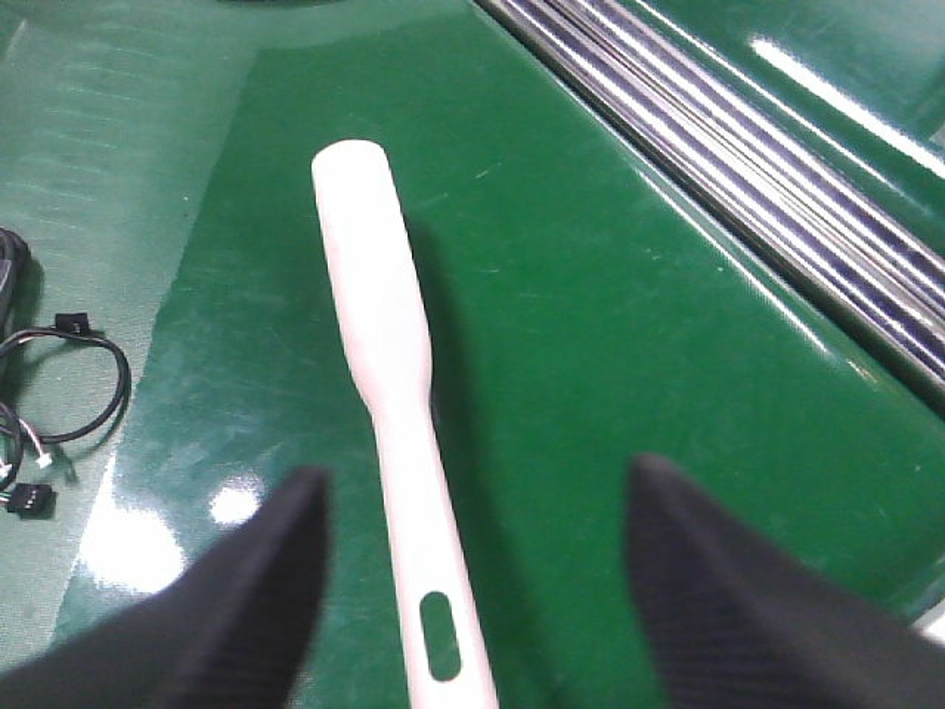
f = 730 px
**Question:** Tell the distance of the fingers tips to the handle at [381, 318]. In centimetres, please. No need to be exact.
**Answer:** 20 cm

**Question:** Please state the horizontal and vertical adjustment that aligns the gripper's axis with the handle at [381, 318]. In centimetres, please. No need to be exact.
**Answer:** 4 cm to the left / 4 cm down

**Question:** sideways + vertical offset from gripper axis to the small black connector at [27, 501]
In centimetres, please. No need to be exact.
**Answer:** 20 cm to the left / 11 cm down

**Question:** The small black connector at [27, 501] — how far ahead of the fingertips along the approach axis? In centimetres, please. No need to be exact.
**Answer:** 17 cm

